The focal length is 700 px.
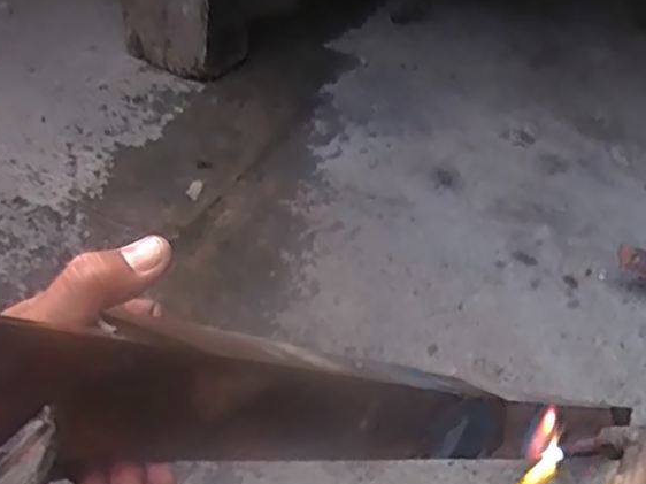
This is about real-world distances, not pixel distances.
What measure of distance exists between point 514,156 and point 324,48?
1.703 ft

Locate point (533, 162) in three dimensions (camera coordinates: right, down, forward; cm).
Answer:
(37.2, -14.0, 123.6)

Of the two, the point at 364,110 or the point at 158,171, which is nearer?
the point at 158,171

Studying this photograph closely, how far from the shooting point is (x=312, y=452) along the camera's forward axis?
37.0 cm

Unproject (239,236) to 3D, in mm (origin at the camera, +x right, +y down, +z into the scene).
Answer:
(-124, -9, 1036)

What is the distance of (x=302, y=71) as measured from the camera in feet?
4.66

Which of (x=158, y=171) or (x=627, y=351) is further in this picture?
(x=158, y=171)

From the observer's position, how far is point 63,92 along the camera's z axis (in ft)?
4.02

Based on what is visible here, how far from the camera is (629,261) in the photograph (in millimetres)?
971

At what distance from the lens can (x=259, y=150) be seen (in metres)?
1.21

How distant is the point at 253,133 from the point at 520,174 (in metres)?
0.47

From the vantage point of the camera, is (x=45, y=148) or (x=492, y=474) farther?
(x=45, y=148)

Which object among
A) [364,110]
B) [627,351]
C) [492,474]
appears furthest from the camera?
[364,110]

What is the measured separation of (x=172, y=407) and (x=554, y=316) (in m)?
0.77

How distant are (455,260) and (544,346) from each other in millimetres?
178

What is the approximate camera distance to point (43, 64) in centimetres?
128.2

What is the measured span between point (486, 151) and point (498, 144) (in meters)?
0.03

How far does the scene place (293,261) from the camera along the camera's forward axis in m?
1.00

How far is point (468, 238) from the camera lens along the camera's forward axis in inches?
41.58

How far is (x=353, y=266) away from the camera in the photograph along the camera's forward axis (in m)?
1.00

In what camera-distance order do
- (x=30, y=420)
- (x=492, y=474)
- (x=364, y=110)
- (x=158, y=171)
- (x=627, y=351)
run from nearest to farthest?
(x=30, y=420) → (x=492, y=474) → (x=627, y=351) → (x=158, y=171) → (x=364, y=110)

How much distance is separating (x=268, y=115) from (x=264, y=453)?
1.01 metres

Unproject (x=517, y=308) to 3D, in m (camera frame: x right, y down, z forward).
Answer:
(0.267, 0.091, 0.963)
